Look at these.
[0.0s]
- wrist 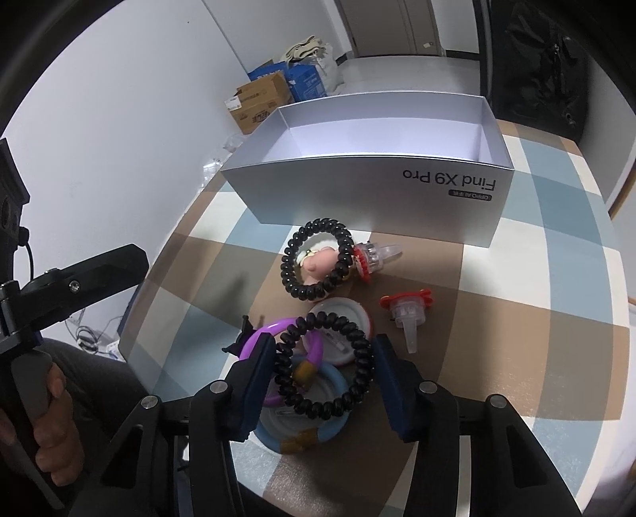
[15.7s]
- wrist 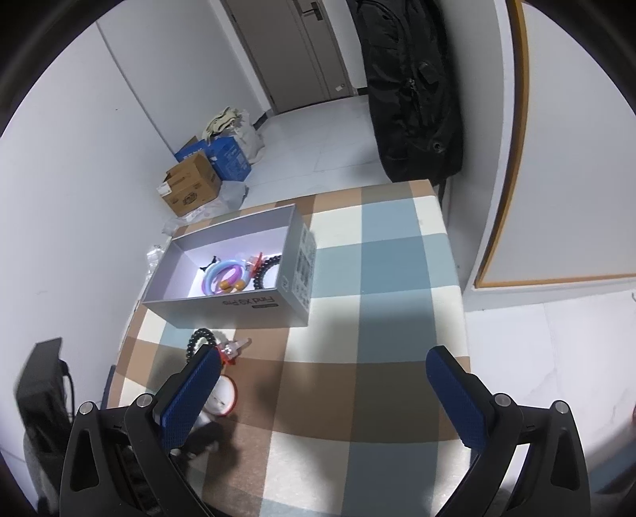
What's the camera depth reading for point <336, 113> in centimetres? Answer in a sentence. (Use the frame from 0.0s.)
It's roughly 18.0 centimetres from the lens.
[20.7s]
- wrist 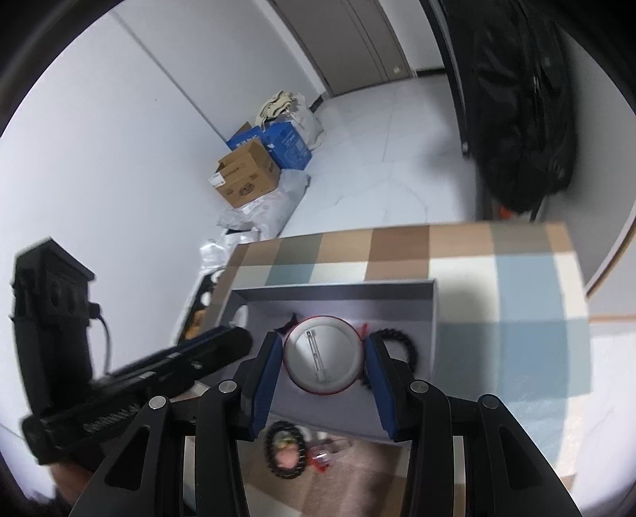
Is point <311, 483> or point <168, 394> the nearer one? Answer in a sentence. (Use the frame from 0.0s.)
That would be point <311, 483>.
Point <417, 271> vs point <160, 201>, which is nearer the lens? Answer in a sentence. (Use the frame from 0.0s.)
That would be point <417, 271>.
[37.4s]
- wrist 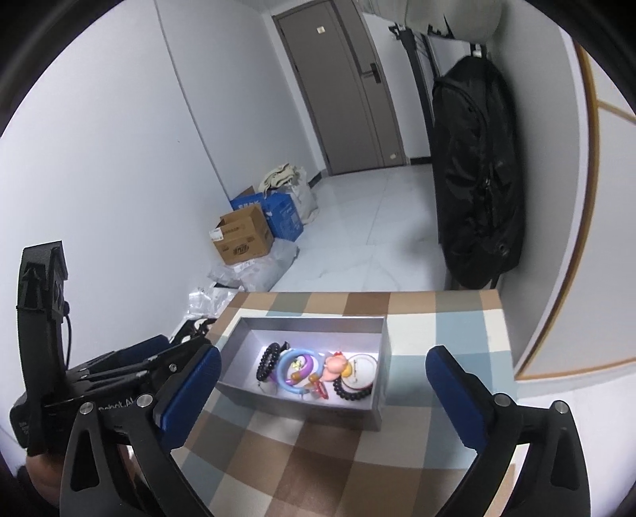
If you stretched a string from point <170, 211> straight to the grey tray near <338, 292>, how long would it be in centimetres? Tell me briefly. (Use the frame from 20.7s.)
Roughly 105.2 centimetres.
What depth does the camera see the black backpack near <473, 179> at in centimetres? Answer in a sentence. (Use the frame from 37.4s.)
I'd estimate 32.0 centimetres.
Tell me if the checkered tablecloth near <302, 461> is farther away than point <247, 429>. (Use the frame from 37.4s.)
no
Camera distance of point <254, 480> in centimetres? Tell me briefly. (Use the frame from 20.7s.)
16.6 centimetres, roughly.
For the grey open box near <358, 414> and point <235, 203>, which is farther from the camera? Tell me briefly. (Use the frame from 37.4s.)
Probably point <235, 203>.
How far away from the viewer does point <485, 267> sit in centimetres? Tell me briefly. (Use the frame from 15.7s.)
Roughly 41.9 centimetres.
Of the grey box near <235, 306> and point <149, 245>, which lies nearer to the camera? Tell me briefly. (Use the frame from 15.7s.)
The grey box near <235, 306>, by the look of it.
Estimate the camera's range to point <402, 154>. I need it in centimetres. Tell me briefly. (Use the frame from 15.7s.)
About 40.7 centimetres.
